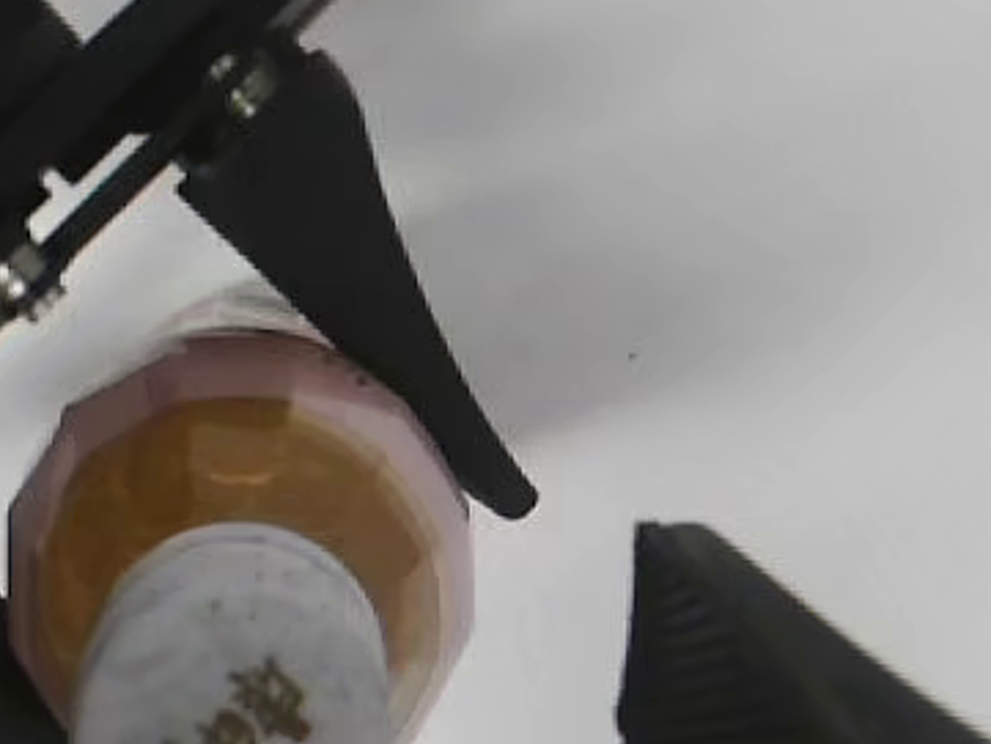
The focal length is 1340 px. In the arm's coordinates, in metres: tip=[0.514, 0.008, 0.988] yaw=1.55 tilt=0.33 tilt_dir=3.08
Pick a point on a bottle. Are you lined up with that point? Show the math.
Bottle: at (220, 484)
Where the gripper would land: (292, 630)
Error right in the image ≈ -0.007 m
Error up in the image ≈ 0.006 m
Image right, in the arm's axes = (cos(yaw), sin(yaw)) = (cos(1.55), sin(1.55)) = (0.021, 1.000)
Image up, in the arm's axes = (-sin(yaw), cos(yaw)) = (-1.000, 0.021)
Move = error right × image right + error up × image up = -0.007 × (0.021, 1.000) + 0.006 × (-1.000, 0.021) = (-0.006, -0.007) m
New position = tip + move = (0.514, 0.008) + (-0.006, -0.007) = (0.508, 0.001) m
Distance to move = √((-0.006)² + (-0.007)²) = 0.009 m
Lined up (within 0.02 m)? 0.009 < 0.02, so yes
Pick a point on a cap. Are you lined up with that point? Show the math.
Cap: at (237, 704)
Where the gripper would land: (292, 630)
Error right in the image ≈ -0.005 m
Error up in the image ≈ -0.006 m
Image right, in the arm's axes = (cos(yaw), sin(yaw)) = (cos(1.55), sin(1.55)) = (0.021, 1.000)
Image up, in the arm's axes = (-sin(yaw), cos(yaw)) = (-1.000, 0.021)
Move = error right × image right + error up × image up = -0.005 × (0.021, 1.000) + (-0.006) × (-1.000, 0.021) = (0.006, -0.005) m
New position = tip + move = (0.514, 0.008) + (0.006, -0.005) = (0.520, 0.003) m
Distance to move = √(0.006² + (-0.005)²) = 0.008 m
Lined up (within 0.02 m)? 0.008 < 0.02, so yes
